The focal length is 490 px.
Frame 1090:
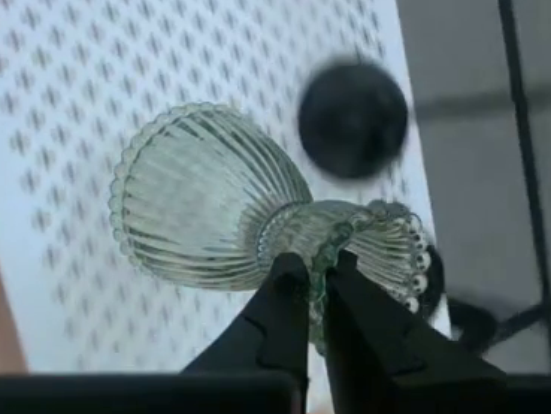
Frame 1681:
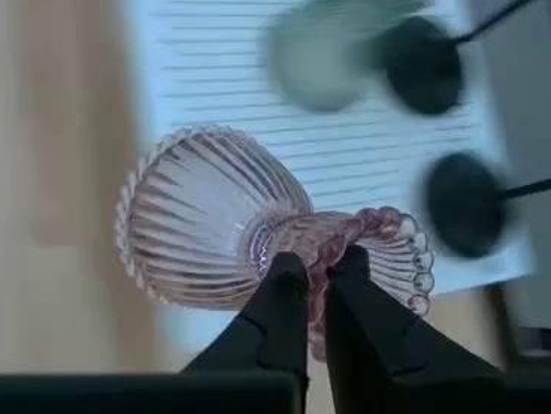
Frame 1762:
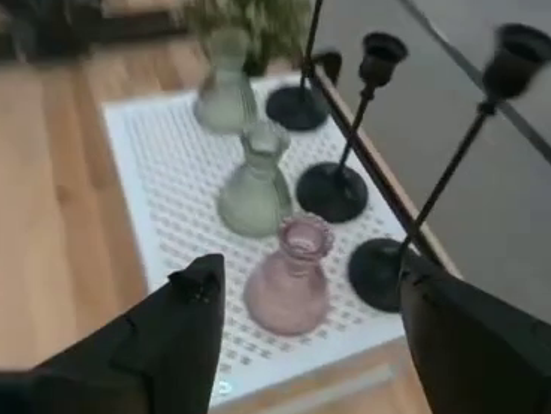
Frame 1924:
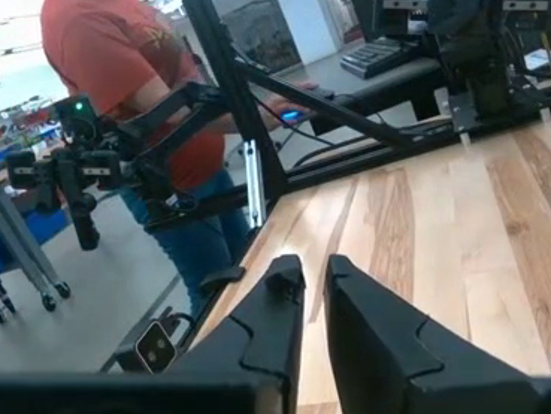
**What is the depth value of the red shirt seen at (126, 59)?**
92.3 centimetres or so.

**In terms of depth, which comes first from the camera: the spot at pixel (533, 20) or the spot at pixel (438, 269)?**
I'd say the spot at pixel (438, 269).

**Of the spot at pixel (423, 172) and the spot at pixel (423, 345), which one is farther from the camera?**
The spot at pixel (423, 172), it's more distant.

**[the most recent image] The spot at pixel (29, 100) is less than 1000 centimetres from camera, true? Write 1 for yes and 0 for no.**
1

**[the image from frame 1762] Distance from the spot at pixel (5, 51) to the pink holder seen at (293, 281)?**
Looks like 64.7 centimetres.

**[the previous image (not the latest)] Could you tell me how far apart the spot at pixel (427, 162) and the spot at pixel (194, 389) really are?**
They're about 194.9 centimetres apart.

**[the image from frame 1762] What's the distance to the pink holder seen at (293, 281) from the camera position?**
That's 36.4 centimetres.

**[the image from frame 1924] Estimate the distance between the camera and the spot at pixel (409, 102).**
105.9 centimetres from the camera.

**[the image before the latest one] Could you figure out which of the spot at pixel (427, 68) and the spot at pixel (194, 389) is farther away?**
My answer is the spot at pixel (427, 68).

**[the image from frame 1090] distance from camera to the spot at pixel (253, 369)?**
Maybe 5.9 centimetres.

